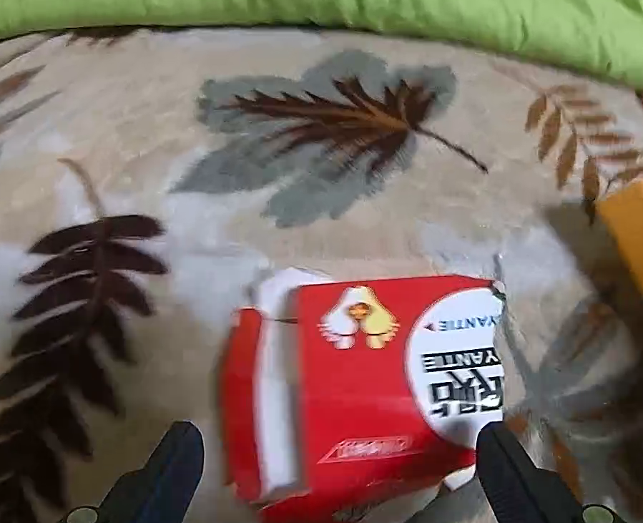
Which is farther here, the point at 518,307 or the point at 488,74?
the point at 488,74

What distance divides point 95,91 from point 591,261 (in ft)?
0.937

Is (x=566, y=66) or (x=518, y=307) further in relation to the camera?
(x=566, y=66)

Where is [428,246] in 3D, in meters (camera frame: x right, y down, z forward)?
(0.044, -0.007, 0.181)

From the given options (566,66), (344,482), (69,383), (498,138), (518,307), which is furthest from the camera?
(566,66)

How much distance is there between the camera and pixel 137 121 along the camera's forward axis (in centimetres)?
21.0

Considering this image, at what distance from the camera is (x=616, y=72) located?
265 millimetres

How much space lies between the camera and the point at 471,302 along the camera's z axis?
0.141 m

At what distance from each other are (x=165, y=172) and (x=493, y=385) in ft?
0.535

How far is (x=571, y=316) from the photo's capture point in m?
0.169

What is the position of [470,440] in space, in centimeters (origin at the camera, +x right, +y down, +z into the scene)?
(4.4, 5.2, 11.8)

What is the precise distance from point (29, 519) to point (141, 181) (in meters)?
0.147

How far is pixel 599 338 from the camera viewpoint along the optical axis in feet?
0.539

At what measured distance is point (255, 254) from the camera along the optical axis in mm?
172

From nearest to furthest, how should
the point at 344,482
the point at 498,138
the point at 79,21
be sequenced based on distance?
the point at 344,482, the point at 498,138, the point at 79,21

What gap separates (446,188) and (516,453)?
0.137m

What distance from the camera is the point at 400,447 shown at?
0.117 m

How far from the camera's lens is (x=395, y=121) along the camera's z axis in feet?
0.734

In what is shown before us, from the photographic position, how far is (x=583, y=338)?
164 mm

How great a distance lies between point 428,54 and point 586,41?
0.421 ft

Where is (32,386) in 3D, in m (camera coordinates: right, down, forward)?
(-0.106, 0.042, 0.130)

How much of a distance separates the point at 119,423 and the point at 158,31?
256 mm

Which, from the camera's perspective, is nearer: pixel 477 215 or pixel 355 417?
pixel 355 417
